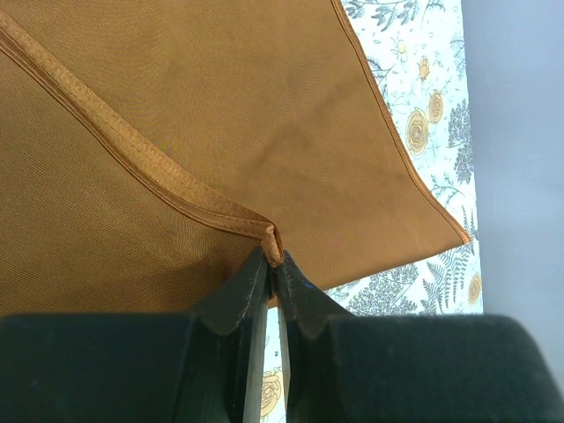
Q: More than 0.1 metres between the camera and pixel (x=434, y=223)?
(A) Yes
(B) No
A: A
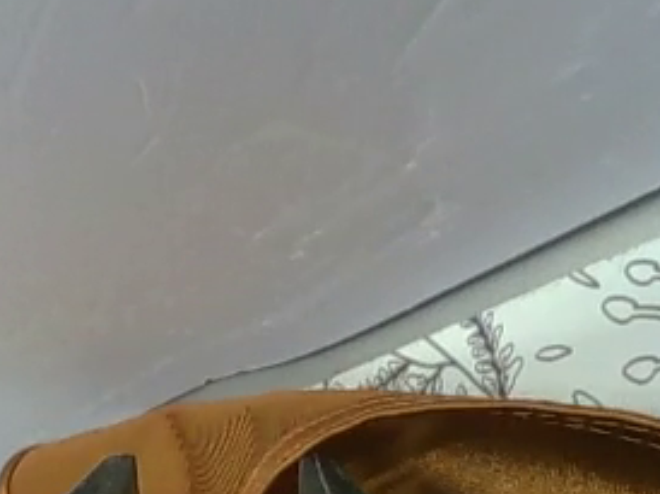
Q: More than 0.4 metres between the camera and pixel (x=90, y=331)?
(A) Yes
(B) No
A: B
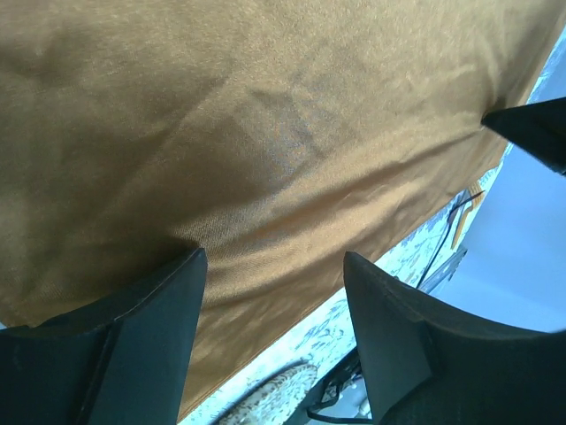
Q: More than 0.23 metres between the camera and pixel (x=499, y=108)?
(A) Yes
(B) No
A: A
